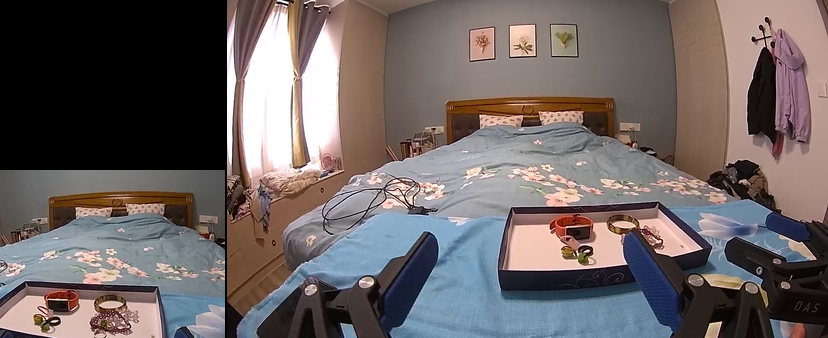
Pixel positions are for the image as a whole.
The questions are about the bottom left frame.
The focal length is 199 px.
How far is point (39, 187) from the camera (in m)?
2.48
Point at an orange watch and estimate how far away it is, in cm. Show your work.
Location: (62, 300)
Edges: (45, 301), (78, 301)
Apparent size = 78 − 45 = 33 px
Actual size ≈ 6.3 cm
Distance = focal length × actual size ÷ apparent size = 199 × 6.3 ÷ 33 = 38.0 cm
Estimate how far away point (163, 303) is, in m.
0.37
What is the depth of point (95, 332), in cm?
30.0
